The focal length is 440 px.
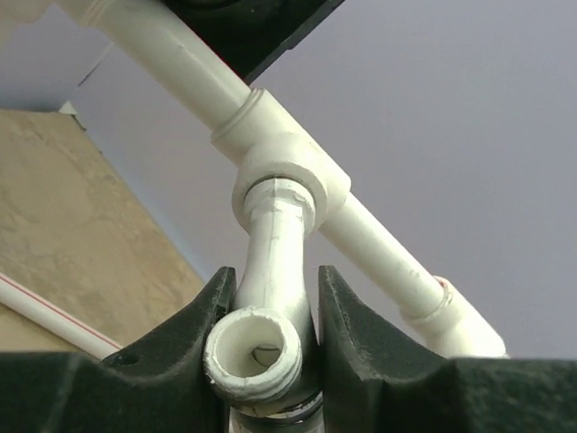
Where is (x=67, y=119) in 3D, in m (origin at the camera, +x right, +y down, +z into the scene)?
(-0.396, -0.174, 0.783)

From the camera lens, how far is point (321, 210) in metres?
0.17

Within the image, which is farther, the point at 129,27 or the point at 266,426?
the point at 129,27

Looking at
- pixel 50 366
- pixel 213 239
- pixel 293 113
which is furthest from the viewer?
pixel 213 239

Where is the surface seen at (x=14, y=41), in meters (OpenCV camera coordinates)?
(-0.397, -0.254, 0.632)

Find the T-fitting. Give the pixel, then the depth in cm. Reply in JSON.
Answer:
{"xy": [289, 161], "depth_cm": 16.3}

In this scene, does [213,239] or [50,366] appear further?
[213,239]

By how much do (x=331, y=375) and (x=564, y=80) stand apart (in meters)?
0.64

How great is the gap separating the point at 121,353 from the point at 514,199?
0.65 m

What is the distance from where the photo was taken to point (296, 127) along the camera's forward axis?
0.19m

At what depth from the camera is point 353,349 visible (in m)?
0.08

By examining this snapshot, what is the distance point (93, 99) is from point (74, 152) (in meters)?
0.14

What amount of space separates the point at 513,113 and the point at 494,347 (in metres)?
0.47

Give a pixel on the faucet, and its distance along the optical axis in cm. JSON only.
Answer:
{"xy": [274, 253], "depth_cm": 13.0}

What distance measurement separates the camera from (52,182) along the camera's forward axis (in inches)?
25.46

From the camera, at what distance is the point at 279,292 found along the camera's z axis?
11.5cm

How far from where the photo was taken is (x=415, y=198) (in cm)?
66.4

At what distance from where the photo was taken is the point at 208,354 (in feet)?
0.28

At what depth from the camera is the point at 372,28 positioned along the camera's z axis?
63.9 centimetres
